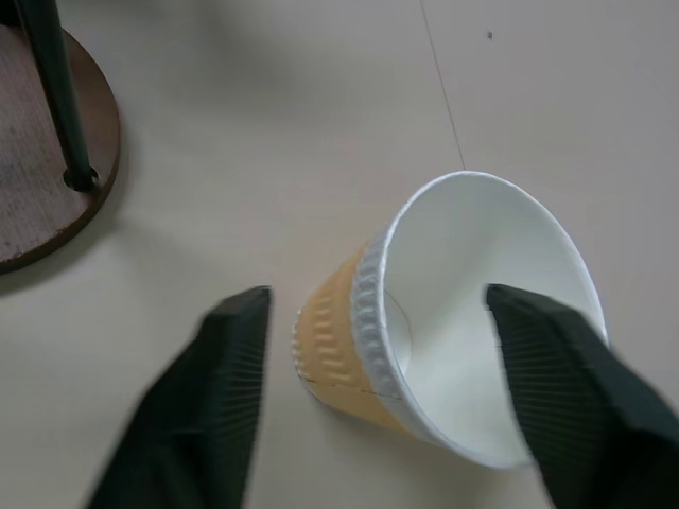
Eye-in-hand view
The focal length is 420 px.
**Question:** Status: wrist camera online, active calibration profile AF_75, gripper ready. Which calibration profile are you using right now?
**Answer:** Profile AF_75.

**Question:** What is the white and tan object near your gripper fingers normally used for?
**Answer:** It is normally used for holding a drink.

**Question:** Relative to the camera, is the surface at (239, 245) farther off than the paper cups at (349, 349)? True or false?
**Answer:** true

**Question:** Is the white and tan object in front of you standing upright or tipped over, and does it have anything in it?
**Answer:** It is tipped over on its side and looks empty.

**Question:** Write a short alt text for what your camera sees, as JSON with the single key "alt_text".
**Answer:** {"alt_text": "A paper cup with a tan and white ridged outside lies on a pale surface between two dark gripper fingers, near a round brown wooden base."}

